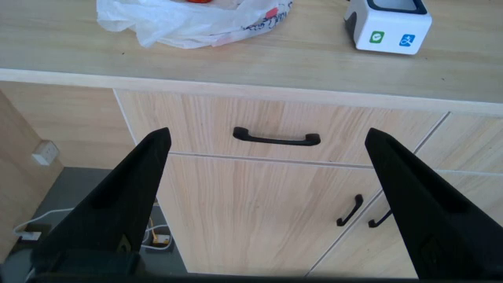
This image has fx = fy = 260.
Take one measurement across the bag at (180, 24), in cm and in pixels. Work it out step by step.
Real size ~ 26.0 cm
Endpoints: (99, 24), (277, 24)
Size in pixels = 277 - 99 = 178 px
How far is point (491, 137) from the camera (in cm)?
39.7
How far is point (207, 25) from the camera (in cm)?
33.1
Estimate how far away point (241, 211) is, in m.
0.60
